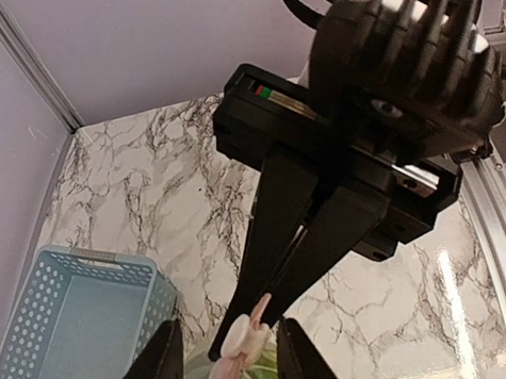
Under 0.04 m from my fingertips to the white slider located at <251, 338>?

yep

